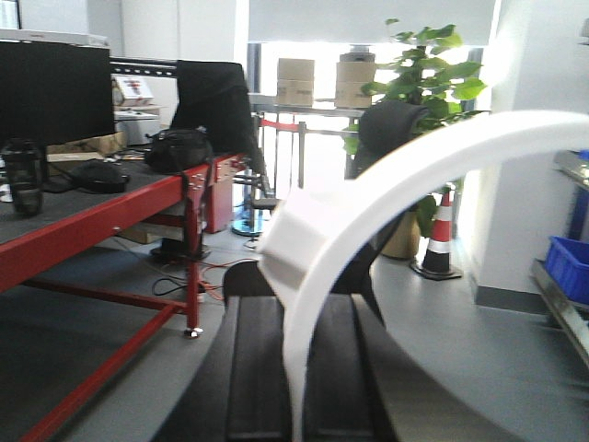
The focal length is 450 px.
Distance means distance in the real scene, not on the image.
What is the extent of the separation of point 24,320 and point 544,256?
2.450 meters

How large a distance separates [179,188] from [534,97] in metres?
1.587

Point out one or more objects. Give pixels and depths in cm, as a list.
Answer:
- bin (567, 268): 180.5 cm

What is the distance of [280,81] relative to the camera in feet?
9.269

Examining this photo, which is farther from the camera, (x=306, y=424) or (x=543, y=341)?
(x=543, y=341)

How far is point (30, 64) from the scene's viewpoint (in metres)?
1.346

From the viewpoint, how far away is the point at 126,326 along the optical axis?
209.2 centimetres

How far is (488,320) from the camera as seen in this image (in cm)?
224.3

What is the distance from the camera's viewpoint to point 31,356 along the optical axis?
186.3 cm

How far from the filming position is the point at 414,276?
8.837 ft

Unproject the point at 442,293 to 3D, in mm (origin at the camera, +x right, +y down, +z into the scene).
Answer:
(810, 467, 2503)

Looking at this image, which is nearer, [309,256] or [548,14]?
[309,256]

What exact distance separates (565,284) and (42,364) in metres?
2.101

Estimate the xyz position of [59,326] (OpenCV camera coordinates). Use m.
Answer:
(-1.074, 0.538, 2.080)

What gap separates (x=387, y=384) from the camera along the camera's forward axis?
0.243ft

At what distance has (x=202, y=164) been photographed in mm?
1998

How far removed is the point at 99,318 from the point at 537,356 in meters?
1.978

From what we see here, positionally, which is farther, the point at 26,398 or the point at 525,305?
the point at 525,305
